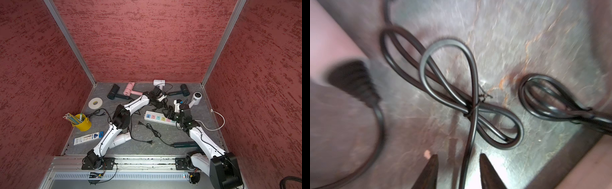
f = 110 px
I'd like to know which is nearer the camera: point (570, 63) or point (500, 137).
point (500, 137)
Tell me how far into the scene point (510, 171) sits, measured from the camera. Give it in centimeters. Leave out the unit.
11.0
Where along the depth axis is point (516, 19), counting from the camera, in centimeters? Leave out the unit.
12.0
